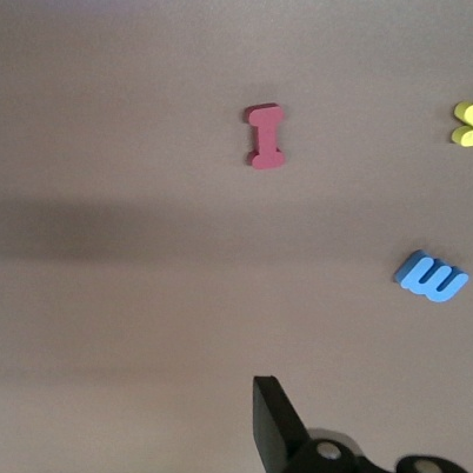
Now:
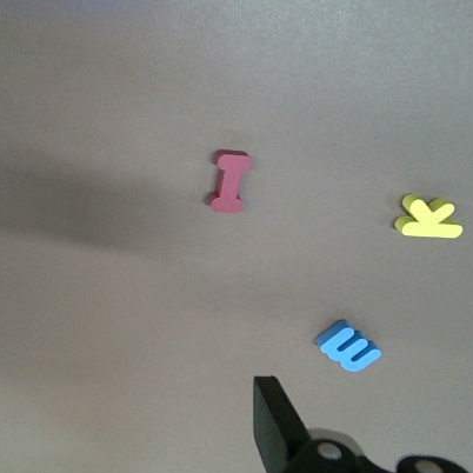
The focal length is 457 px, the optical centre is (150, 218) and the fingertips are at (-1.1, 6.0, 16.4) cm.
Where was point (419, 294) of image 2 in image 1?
out of view
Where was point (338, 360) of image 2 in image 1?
[422, 293]
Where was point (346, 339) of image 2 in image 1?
[426, 269]
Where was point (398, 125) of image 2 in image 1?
[431, 34]
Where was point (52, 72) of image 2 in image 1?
[66, 72]
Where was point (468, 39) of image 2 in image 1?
out of view
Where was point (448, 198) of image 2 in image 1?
out of view
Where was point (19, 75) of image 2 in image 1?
[37, 84]
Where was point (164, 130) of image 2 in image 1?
[188, 101]
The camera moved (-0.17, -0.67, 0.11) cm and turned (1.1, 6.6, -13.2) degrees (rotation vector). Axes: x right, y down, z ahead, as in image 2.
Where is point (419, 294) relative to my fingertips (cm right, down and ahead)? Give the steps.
In image 1: out of view, so can't triangulate
Estimated depth ~ 27.0 cm
Right of the camera = (x - centre x) * depth / focal length = (419 - 150) * 27.0 / 457 = 15.9 cm
Down from the camera = (y - centre y) * depth / focal length = (294 - 218) * 27.0 / 457 = 4.5 cm
From the fingertips = (right, down, depth) - fingertips = (15.9, 4.5, 27.0) - (-1.1, 6.0, 16.4) = (17.0, -1.5, 10.6) cm
Between the fingers? no
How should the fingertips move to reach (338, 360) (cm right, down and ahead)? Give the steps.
In image 1: (422, 293)
Lens distortion: small
Corrected for the turn = (422, 293) rotated by (-1.1, -6.6, 13.2) degrees = (333, 349)
Parallax in y = 349 - 360 = -11 px
Pixels from centre = 349 - 218 = 131 px
Depth = (focal length * move down - pixels from centre * move ahead) / parallax = (457 * (-0.67) - 131 * 0.11) / (-11) = (-306.19 - 14.41) / (-11) = -320.6 / (-11) = 29.1 cm
Right of the camera = (x - centre x) * depth / focal length = (338 - 150) * 29.1 / 457 = 12.0 cm
Down from the camera = (y - centre y) * depth / focal length = (360 - 218) * 29.1 / 457 = 9.0 cm
From the fingertips = (right, down, depth) - fingertips = (12.0, 9.0, 29.1) - (-1.1, 6.0, 16.4) = (13.1, 3.0, 12.7) cm
Between the fingers? no
